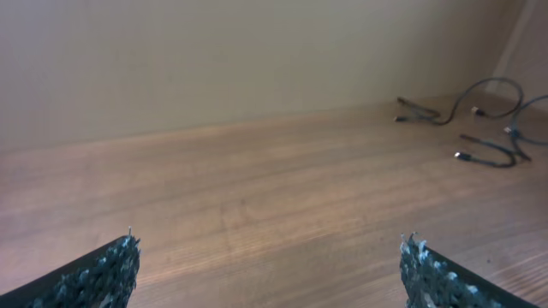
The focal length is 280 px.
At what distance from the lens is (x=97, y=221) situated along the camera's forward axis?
0.391 meters

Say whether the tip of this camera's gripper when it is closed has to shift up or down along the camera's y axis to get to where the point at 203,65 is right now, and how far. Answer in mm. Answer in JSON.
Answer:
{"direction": "up", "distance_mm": 223}

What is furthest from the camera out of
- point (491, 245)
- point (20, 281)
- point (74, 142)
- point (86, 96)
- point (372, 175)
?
point (74, 142)

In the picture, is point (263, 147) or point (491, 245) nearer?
point (491, 245)

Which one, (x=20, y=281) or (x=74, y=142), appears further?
(x=74, y=142)

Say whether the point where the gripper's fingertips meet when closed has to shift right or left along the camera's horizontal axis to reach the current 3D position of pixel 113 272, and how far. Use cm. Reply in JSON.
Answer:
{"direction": "left", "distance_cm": 4.6}

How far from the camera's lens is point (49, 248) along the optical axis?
0.350 meters

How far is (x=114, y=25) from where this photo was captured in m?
0.497

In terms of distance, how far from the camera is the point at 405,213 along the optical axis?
1.378 ft

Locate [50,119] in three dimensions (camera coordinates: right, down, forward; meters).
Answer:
(-0.437, -0.070, 0.536)

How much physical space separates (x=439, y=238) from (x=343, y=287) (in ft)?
0.548

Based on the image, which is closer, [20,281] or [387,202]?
[20,281]

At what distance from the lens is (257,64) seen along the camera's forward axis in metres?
0.625

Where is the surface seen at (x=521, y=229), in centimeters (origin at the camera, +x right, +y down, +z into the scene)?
(35.8, 10.8, 39.7)

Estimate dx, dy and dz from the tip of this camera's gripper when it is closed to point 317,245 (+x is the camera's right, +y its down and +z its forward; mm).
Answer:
(57, 86, 269)

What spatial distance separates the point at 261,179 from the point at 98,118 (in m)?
0.368

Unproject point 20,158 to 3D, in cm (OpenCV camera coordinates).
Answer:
(-48.2, 0.7, 52.2)

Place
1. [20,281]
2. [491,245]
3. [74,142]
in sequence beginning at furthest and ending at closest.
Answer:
[74,142] → [491,245] → [20,281]

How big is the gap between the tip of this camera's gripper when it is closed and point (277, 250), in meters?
0.276

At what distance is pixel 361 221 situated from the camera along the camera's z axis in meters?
0.405

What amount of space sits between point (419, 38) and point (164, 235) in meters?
0.775

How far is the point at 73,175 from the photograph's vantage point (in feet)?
1.572

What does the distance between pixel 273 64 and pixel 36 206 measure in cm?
50.9

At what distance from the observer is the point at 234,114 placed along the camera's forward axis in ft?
2.187

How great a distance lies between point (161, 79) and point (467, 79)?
3.004 ft

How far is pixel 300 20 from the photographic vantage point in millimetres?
607

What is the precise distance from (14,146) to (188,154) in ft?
1.118
